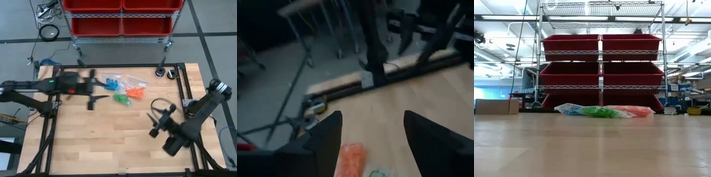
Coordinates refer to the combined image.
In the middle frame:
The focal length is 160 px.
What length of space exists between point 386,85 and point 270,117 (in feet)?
6.24

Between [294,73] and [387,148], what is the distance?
2.77 meters

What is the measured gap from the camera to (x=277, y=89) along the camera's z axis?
264.4 centimetres

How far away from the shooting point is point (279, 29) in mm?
4094

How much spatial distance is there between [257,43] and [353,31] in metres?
2.95

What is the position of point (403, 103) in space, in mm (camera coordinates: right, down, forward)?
(173, 54, 567)

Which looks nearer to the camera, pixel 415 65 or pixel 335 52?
pixel 415 65

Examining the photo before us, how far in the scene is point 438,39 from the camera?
0.950 feet

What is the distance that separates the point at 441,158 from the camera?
66 mm

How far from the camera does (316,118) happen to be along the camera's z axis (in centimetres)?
64.7

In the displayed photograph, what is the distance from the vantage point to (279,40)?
13.969ft

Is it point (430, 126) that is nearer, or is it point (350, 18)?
point (430, 126)

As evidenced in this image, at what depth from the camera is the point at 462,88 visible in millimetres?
530

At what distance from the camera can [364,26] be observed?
1.780ft

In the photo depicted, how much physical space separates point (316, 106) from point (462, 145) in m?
0.65

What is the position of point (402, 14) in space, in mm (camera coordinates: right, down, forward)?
(99, -157, 332)

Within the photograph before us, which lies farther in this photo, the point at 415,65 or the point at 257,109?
the point at 257,109
